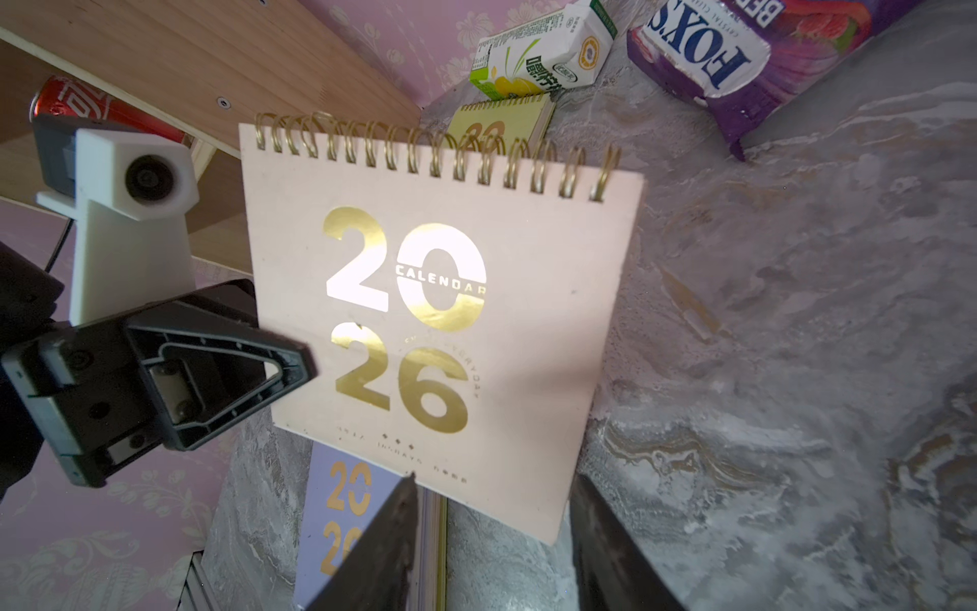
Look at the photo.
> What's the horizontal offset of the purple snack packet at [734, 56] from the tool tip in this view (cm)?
14.2 to the right
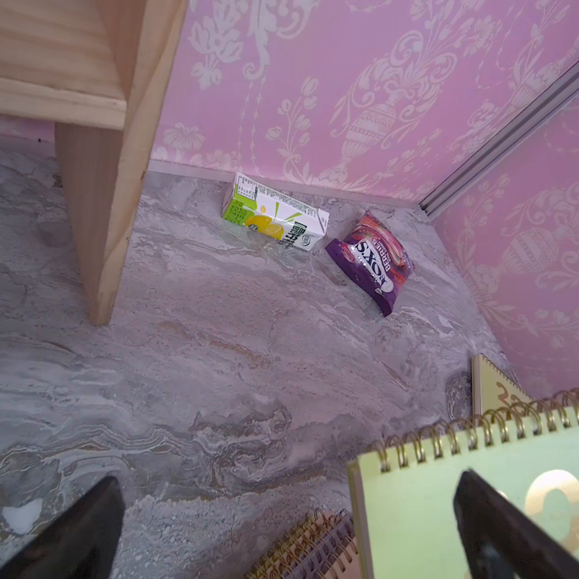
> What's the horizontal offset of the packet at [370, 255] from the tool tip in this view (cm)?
11.8 to the right
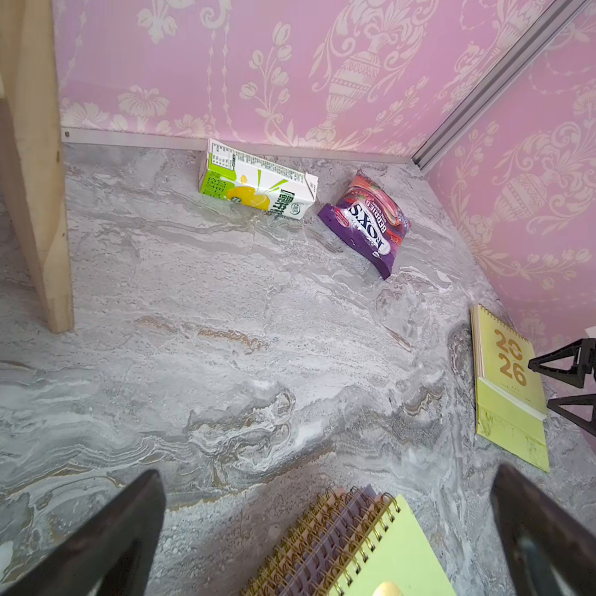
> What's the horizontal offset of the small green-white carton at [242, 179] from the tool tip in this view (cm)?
9.9 to the left
